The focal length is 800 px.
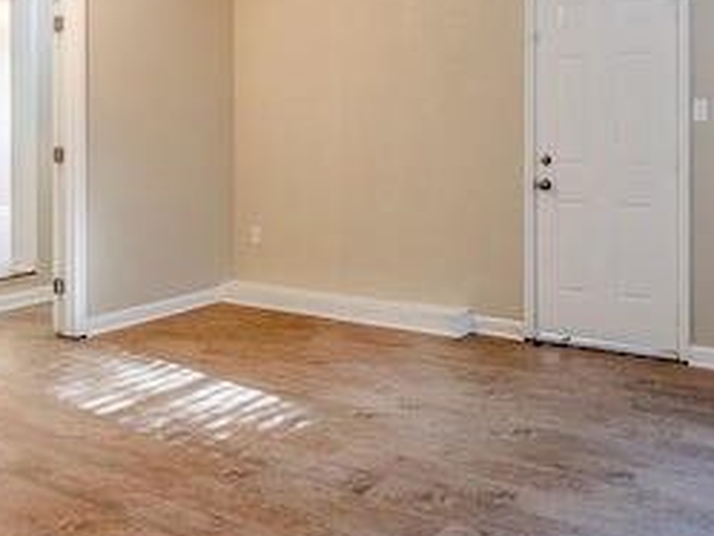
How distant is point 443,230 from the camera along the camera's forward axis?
496cm

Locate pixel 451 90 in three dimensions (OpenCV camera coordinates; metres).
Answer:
(0.58, -1.08, 4.76)

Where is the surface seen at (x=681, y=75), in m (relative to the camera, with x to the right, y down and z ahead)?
(1.68, -0.99, 3.85)

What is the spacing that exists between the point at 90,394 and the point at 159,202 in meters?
1.65

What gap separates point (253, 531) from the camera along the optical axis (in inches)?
108

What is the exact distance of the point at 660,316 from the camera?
4142mm

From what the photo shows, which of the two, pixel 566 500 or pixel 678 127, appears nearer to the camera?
pixel 566 500

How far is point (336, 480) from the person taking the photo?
306 cm

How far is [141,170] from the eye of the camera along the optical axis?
532 centimetres

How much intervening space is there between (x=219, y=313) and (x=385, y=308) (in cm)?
116

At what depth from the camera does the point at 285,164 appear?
5648mm

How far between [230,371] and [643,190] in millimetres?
2326

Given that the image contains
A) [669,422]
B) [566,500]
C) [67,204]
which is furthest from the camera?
[67,204]

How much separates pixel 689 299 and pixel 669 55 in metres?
1.28

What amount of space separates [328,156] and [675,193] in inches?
92.9

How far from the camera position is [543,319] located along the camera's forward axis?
15.1 ft

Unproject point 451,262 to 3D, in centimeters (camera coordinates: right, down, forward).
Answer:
(60, -5, 495)

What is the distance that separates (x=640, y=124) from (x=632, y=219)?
0.52 m

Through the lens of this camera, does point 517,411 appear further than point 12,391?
No

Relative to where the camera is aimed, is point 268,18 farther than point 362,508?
Yes

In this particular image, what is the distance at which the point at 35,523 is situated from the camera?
2923mm

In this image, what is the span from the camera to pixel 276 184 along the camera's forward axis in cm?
572

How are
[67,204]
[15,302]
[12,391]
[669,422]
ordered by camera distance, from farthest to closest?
[15,302] → [67,204] → [12,391] → [669,422]
